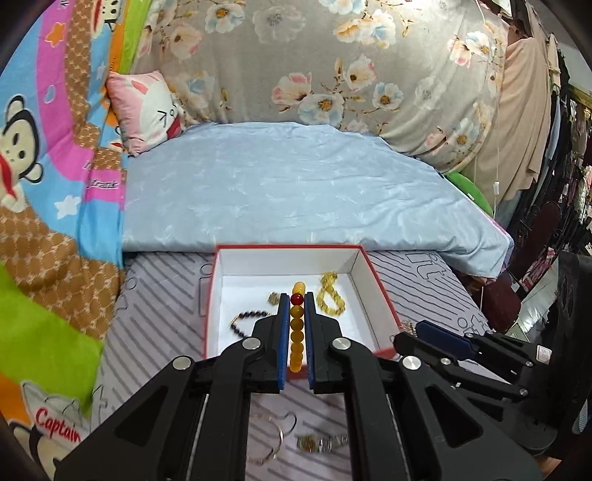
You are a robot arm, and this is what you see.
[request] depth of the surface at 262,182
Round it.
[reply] The depth is 55 cm.
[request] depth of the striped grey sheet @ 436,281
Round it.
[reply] The depth is 40 cm.
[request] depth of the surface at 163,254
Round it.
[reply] The depth is 36 cm.
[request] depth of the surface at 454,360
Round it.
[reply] The depth is 10 cm.
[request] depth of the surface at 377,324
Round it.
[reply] The depth is 30 cm.
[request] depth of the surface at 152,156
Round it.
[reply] The depth is 62 cm.
